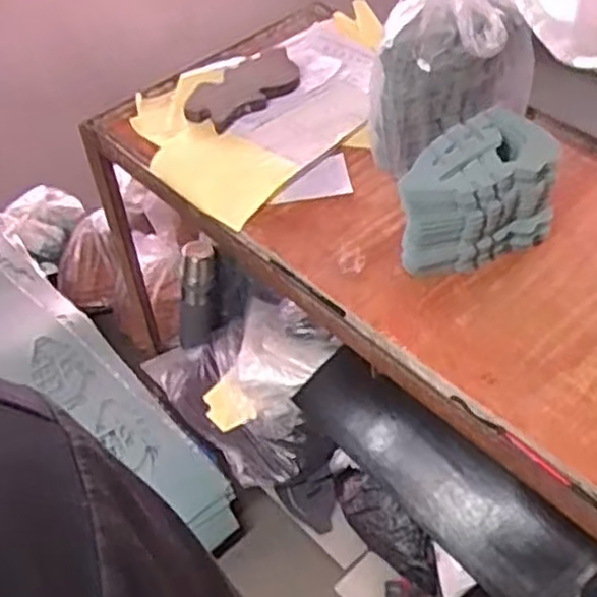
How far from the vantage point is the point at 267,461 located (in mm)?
1371

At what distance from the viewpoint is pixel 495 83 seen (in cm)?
105.9

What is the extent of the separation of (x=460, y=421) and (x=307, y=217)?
381 millimetres

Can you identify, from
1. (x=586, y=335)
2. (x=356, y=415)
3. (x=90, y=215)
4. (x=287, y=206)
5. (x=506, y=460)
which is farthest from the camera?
(x=90, y=215)

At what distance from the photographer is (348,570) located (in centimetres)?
127.1

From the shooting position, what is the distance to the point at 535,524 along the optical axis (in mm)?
1188

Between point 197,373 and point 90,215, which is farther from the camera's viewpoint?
point 90,215

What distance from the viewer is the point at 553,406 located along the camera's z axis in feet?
2.770

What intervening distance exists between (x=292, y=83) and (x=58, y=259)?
3.008 ft

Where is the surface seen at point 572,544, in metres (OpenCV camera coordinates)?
(0.413, 0.372, 1.157)

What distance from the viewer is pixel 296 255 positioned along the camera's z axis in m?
1.017

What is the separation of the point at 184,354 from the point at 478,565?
708 millimetres

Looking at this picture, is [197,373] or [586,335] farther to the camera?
[197,373]

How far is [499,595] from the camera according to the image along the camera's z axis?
1.176 meters

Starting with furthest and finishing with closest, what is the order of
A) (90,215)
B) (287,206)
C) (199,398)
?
(90,215) → (199,398) → (287,206)

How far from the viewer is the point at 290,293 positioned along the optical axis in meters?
1.003

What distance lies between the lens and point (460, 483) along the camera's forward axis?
123.8cm

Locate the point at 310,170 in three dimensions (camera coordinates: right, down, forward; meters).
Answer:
(0.017, -0.182, 1.108)

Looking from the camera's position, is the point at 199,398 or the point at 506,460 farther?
the point at 199,398

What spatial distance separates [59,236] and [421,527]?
121.4 cm

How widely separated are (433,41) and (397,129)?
12.6 centimetres

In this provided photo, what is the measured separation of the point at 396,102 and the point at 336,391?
0.538m

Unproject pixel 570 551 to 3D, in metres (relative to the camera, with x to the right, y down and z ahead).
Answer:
(0.408, 0.381, 1.153)
